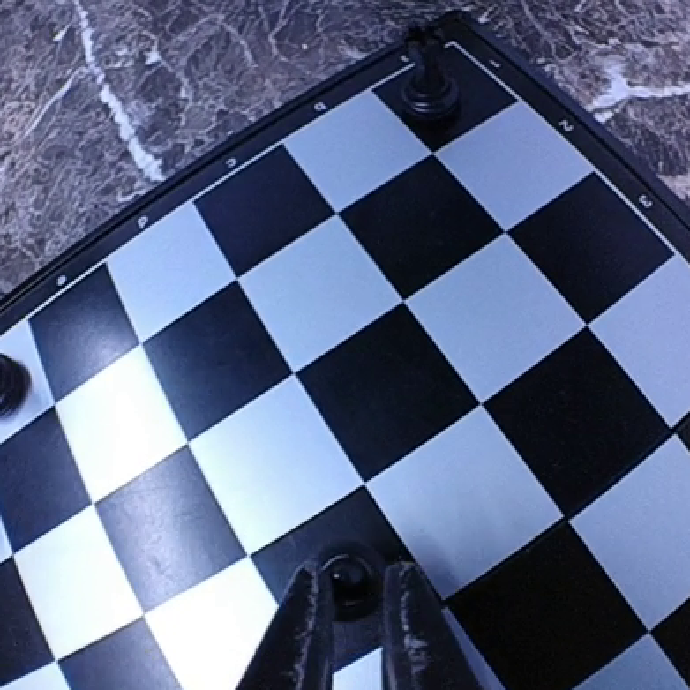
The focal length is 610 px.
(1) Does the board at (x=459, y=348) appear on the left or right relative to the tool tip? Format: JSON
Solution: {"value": "right"}
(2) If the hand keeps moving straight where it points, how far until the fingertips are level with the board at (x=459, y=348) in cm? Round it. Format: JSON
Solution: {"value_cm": 6}
